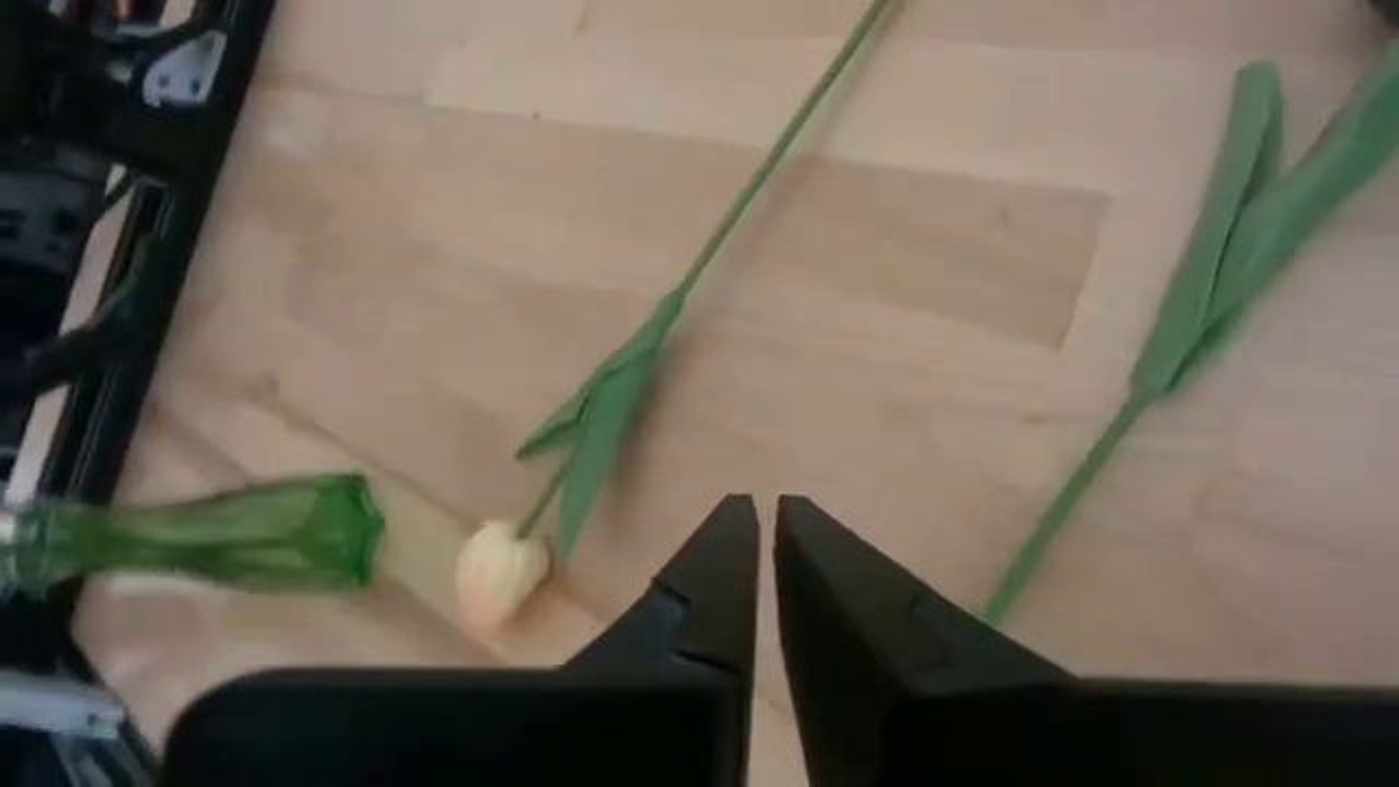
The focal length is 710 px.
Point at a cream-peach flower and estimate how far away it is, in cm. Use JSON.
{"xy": [501, 573], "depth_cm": 27.8}
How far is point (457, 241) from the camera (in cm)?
36.0
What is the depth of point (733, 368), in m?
0.269
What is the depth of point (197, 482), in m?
0.451
